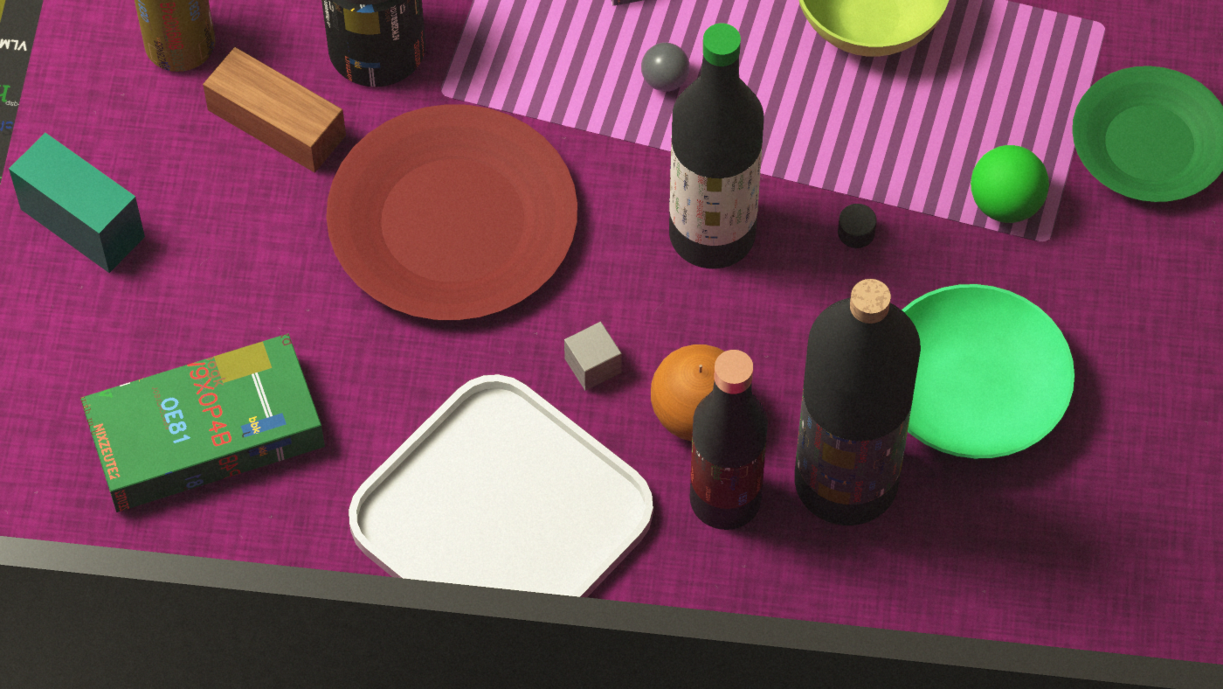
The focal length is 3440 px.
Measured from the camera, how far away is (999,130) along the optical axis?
9.991 ft

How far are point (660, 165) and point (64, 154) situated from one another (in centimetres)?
52.0

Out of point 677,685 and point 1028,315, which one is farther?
point 1028,315

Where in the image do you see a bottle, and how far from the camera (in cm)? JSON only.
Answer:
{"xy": [715, 158], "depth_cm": 282.0}

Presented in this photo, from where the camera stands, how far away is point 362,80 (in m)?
3.055

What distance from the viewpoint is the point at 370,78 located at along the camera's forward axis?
305.0 cm

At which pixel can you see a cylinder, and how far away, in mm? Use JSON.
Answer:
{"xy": [857, 226], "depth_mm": 2973}

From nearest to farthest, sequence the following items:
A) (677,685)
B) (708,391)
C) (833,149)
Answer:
(677,685)
(708,391)
(833,149)

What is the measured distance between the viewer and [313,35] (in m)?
3.095

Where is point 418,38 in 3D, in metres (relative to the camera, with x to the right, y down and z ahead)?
(-0.171, -0.270, 3.042)

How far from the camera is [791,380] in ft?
9.601

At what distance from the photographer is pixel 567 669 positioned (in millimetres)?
2245

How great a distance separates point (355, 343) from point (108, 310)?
21.7 centimetres

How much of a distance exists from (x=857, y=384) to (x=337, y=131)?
608mm

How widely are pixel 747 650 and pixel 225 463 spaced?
0.795 metres

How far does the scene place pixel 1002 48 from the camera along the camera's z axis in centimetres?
308.7

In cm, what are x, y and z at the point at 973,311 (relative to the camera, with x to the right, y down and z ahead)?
(31.0, -2.8, 293.8)

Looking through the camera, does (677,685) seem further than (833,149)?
No

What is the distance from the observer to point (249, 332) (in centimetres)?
294.9
